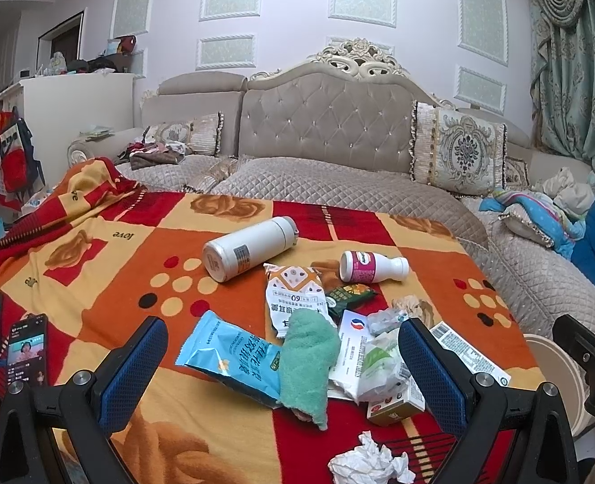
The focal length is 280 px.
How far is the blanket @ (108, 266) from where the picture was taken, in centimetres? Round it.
It's 40 cm away.
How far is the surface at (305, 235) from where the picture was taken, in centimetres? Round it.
It's 56 cm away.
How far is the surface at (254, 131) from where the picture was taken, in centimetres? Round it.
It's 169 cm away.
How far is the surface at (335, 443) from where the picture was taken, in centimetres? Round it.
It's 20 cm away.
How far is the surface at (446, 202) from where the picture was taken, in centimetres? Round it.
It's 123 cm away.
